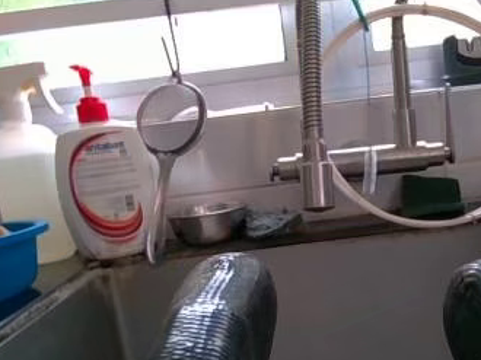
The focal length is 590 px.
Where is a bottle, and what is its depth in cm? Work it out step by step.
Location: (105, 165)
Endpoints: (106, 104), (106, 258)
Size in pixels = 258 - 104 = 154 px
Actual size: about 15.2 cm
Depth = focal length * actual size / size in pixels = 590 * 15.2 / 154 = 58.2 cm
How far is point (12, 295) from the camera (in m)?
0.47
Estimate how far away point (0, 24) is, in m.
0.62
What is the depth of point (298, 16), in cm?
46.7
